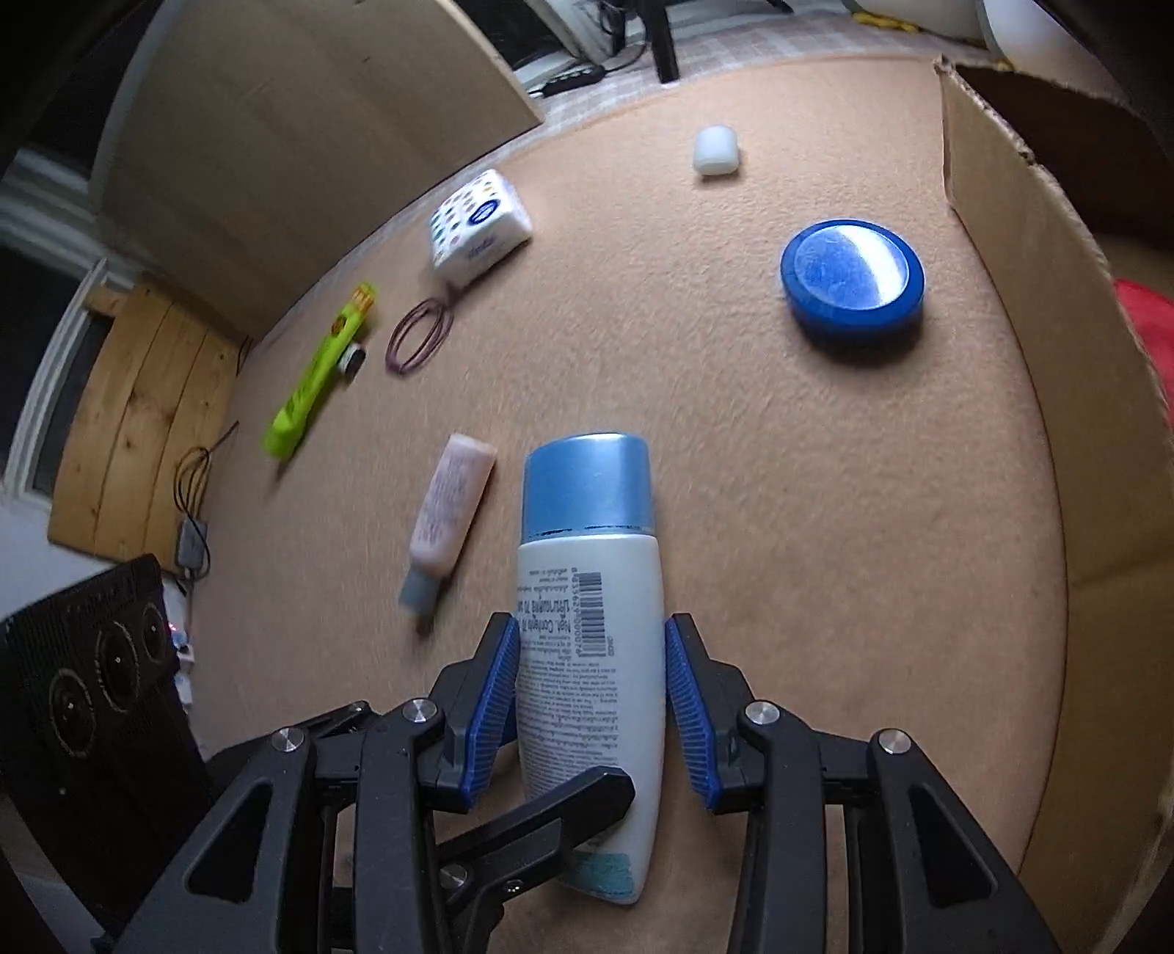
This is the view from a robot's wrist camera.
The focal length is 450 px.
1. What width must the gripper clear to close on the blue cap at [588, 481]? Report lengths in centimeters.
roughly 3.7cm
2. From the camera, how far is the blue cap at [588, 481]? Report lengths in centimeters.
About 12.0cm.
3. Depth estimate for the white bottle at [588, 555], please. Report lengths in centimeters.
11.4cm, roughly.
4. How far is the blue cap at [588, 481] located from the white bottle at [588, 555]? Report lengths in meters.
~0.020m
